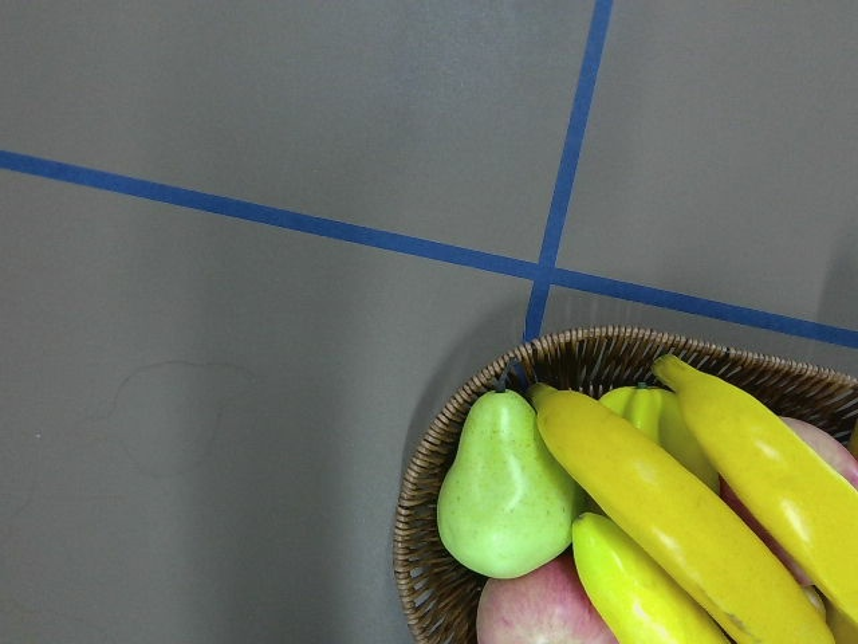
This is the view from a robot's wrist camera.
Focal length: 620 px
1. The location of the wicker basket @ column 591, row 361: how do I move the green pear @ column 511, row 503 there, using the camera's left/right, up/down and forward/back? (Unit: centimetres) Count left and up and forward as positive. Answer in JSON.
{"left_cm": -5.0, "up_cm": 6.4, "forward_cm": 4.8}
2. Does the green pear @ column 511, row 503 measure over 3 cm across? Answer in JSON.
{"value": true}
